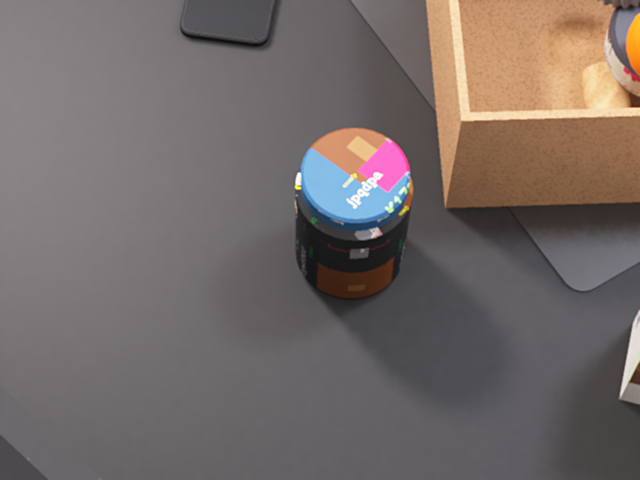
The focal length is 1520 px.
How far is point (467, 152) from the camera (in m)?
1.039
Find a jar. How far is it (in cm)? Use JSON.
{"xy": [352, 213], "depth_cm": 97.5}
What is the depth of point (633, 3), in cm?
109.7
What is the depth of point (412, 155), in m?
1.131
